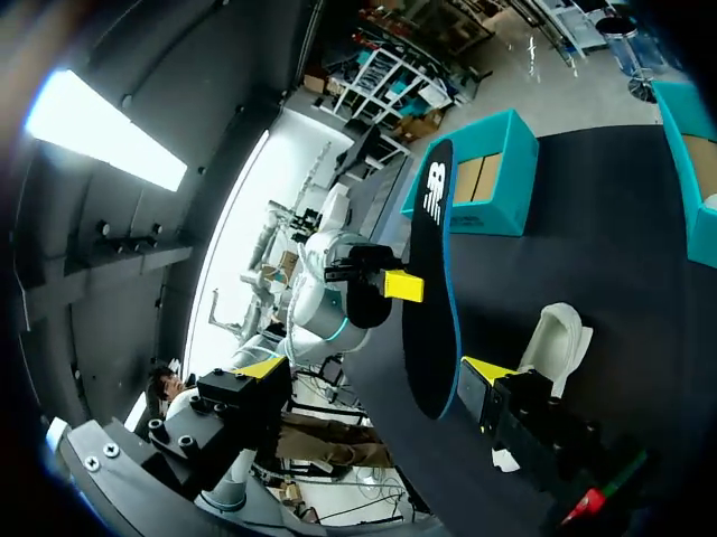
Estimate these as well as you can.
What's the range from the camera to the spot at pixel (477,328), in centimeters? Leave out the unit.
49

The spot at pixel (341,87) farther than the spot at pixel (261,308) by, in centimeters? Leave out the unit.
158

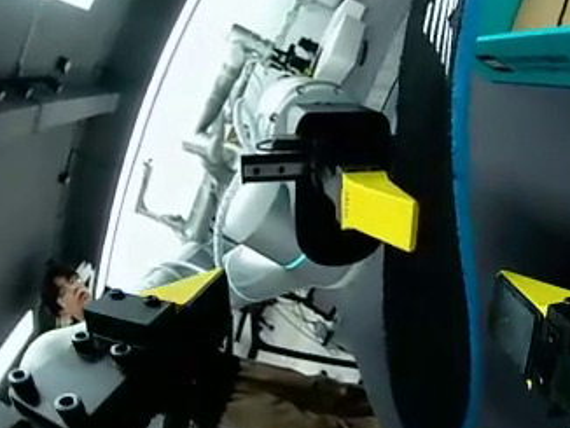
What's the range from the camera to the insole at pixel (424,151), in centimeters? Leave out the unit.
11

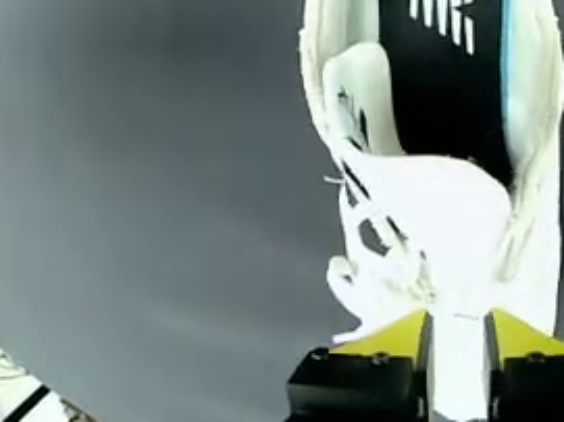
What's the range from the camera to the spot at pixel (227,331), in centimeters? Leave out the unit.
31

